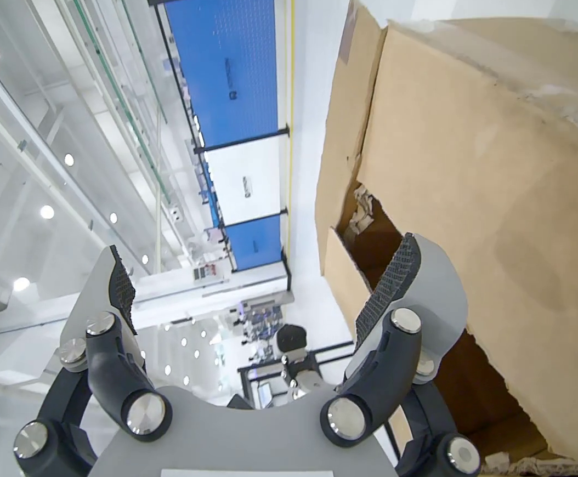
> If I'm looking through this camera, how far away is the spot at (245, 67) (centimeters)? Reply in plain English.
Looks like 250 cm.
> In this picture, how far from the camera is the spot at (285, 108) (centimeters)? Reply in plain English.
Its depth is about 296 cm.
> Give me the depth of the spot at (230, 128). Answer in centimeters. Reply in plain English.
About 293 cm from the camera.
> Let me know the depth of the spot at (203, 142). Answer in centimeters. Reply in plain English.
Its depth is about 295 cm.
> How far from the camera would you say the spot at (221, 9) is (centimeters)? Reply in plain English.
Its depth is about 207 cm.
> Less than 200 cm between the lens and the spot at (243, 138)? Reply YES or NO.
NO
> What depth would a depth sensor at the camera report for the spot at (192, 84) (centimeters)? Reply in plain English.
Roughly 244 cm.
